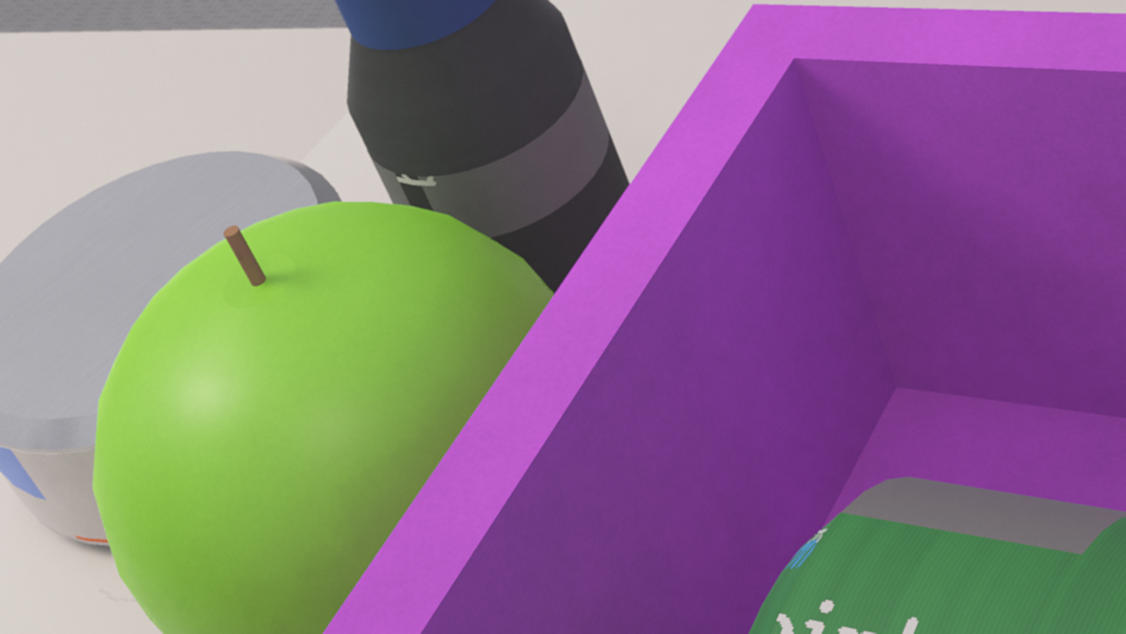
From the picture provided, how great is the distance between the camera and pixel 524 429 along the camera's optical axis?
27.6 cm

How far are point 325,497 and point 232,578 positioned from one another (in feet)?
0.06

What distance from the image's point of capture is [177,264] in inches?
16.02

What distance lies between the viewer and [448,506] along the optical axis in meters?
0.27

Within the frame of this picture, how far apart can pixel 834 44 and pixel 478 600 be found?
0.355 feet

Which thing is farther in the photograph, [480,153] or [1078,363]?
[480,153]

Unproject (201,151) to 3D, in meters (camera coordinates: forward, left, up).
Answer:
(0.511, 0.089, 0.041)

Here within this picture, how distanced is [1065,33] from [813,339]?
0.212 feet

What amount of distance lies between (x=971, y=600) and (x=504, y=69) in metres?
0.16

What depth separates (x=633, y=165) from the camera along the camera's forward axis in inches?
17.44

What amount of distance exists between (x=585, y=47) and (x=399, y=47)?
0.430 feet

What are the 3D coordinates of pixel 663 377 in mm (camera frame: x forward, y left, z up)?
(297, -14, -9)

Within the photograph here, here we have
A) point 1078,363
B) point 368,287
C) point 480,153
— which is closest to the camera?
point 368,287

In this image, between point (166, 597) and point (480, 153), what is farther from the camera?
point (480, 153)

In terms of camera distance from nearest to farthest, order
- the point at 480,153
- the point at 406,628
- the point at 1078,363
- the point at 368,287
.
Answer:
the point at 406,628
the point at 368,287
the point at 1078,363
the point at 480,153

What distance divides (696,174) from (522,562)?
67 millimetres

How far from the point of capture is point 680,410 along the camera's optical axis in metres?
0.30

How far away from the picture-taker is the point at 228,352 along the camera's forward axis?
30.9cm

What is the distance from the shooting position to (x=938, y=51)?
1.013 feet

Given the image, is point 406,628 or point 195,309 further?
point 195,309

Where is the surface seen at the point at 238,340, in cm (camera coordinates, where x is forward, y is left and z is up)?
(31.0, 4.8, -0.3)

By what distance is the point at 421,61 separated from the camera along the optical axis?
1.174 ft

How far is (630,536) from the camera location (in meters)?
0.29
